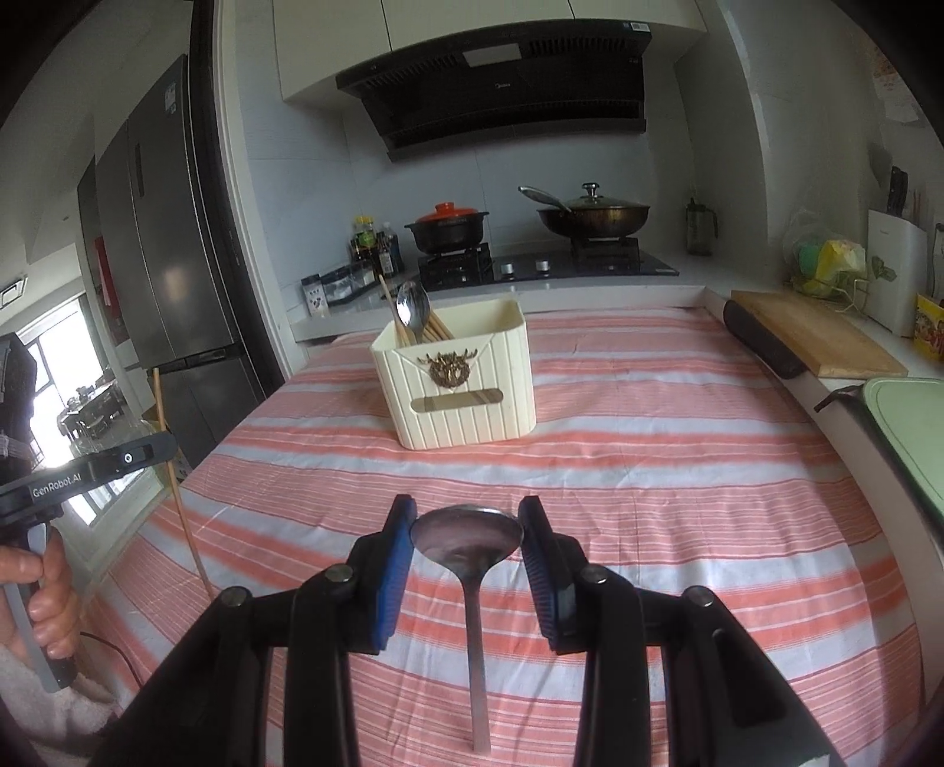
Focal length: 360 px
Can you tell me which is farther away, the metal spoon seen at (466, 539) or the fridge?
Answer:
fridge
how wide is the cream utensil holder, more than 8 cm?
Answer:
Yes
